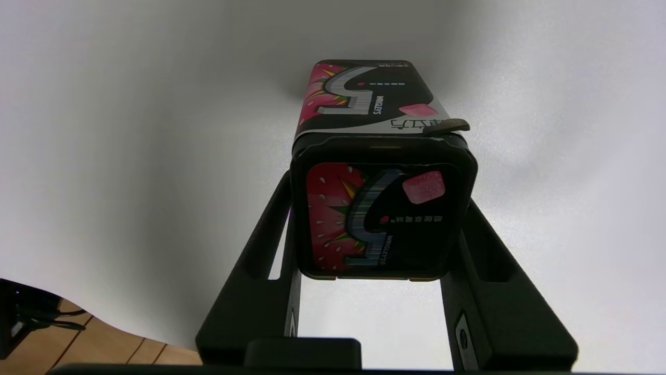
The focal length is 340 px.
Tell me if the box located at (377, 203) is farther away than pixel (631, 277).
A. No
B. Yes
A
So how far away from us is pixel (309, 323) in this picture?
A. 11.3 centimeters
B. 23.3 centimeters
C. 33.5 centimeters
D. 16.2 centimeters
B
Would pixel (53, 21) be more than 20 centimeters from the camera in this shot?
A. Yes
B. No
B
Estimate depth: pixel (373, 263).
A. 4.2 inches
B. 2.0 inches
A
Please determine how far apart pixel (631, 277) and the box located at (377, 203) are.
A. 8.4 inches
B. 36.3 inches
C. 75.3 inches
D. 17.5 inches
A
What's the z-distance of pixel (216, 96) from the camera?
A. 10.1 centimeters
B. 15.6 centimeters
B
